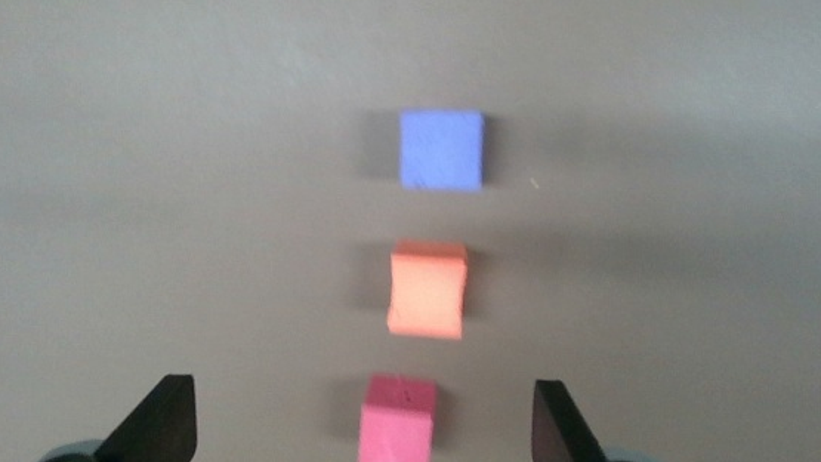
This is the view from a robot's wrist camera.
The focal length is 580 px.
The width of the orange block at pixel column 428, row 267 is 55 millimetres.
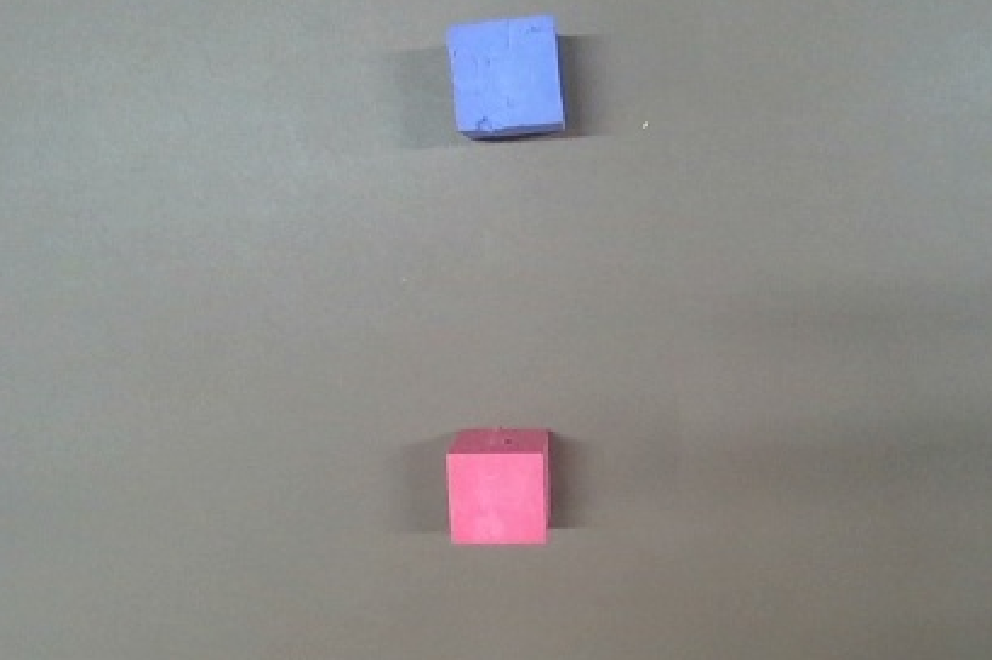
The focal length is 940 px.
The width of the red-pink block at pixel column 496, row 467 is 60 millimetres.
